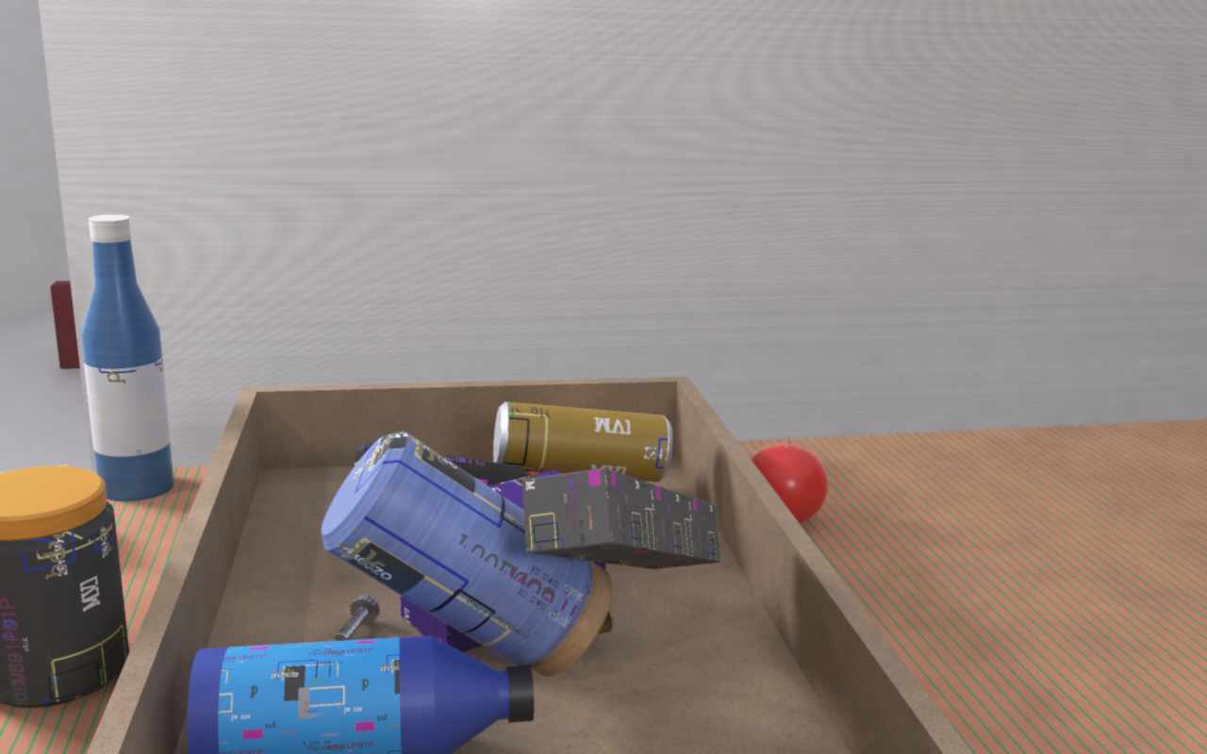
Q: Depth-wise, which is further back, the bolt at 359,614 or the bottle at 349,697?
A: The bolt is further.
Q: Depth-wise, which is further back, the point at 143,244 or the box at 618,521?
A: The point at 143,244 is further.
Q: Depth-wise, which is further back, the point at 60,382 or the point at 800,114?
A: The point at 60,382 is further.
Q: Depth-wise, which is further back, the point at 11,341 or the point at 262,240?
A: The point at 11,341 is further.
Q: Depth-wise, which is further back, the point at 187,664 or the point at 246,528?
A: The point at 246,528 is further.
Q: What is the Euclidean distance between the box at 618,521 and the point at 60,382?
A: I get 318.1 cm.
